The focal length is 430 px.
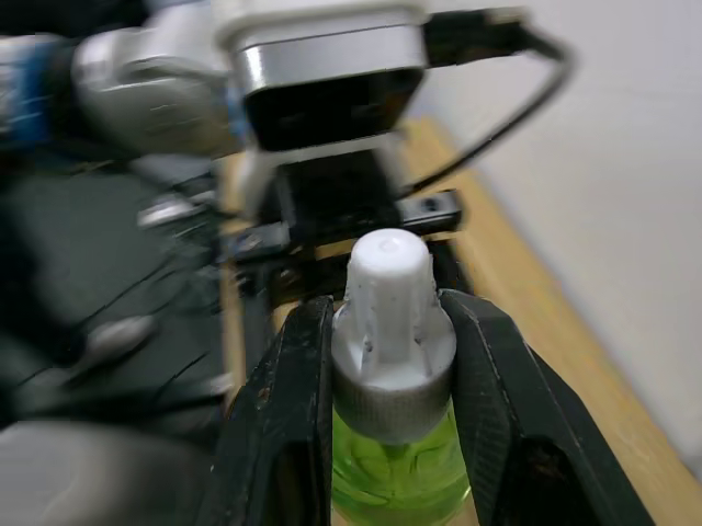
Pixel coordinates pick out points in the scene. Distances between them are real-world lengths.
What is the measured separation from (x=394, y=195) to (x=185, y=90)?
4.51 inches

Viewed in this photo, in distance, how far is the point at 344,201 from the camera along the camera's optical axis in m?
0.139

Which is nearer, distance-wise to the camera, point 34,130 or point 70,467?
point 34,130

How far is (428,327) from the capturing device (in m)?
0.081

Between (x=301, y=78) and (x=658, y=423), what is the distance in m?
0.340

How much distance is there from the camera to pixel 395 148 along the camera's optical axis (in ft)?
0.485

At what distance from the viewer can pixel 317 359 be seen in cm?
7.2

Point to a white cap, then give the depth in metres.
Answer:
(388, 302), 0.074 metres

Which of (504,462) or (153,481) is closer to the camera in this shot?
(504,462)

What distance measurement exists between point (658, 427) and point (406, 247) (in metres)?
0.320

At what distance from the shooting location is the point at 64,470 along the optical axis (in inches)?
12.58

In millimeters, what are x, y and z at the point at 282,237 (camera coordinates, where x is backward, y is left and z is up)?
(-134, 22, 8)

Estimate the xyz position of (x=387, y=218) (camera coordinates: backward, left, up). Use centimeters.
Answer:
(-13.7, -1.1, 1.4)

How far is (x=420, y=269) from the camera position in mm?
74

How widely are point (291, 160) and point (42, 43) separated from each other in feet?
0.527

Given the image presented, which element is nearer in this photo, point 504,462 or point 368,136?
point 504,462

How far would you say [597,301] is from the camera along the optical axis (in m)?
0.343

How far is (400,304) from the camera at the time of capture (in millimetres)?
74
